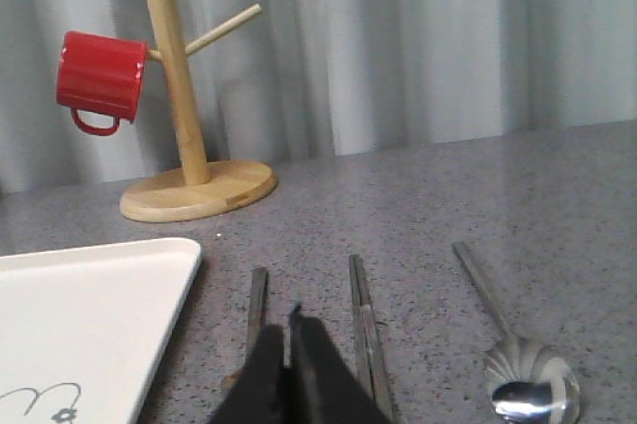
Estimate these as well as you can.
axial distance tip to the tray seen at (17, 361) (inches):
8.0
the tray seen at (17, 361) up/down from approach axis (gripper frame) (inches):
down by 5.5
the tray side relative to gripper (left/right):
left
